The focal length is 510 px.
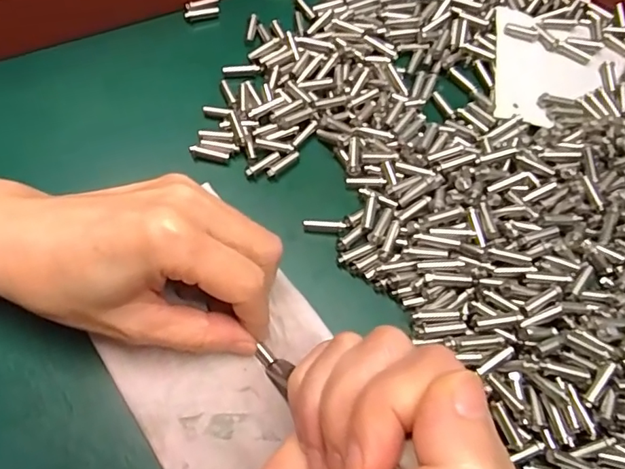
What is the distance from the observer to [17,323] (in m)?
0.224

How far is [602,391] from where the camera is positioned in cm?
21.5

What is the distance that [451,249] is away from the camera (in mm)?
241

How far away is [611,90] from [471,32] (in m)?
0.088

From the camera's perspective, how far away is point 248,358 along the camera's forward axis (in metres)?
0.224

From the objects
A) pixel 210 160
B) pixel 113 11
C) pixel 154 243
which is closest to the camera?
pixel 154 243

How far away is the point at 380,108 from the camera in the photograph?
285 millimetres

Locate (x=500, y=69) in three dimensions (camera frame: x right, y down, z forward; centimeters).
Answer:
(11.1, -9.8, 30.7)

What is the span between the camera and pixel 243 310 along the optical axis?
19.7 cm

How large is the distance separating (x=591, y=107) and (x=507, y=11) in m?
0.083

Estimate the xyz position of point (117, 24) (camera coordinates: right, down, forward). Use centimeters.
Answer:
(-11.9, -12.8, 30.8)

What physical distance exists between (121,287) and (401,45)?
226mm

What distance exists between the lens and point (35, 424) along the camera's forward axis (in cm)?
20.6

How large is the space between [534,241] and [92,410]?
213 mm

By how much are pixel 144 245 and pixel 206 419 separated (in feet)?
0.268

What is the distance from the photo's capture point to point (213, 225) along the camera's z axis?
0.196 metres

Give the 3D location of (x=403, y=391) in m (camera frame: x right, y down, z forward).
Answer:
(0.023, 0.040, 0.131)

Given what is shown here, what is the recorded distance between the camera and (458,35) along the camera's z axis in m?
0.318

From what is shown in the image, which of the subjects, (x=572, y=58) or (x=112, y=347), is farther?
(x=572, y=58)

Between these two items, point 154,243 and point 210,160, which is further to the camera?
point 210,160

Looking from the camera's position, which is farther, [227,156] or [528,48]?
[528,48]

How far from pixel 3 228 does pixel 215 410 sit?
0.110m

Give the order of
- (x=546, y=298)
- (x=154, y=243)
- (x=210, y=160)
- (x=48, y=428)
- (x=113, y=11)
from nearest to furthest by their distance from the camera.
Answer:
(x=154, y=243) < (x=48, y=428) < (x=546, y=298) < (x=210, y=160) < (x=113, y=11)
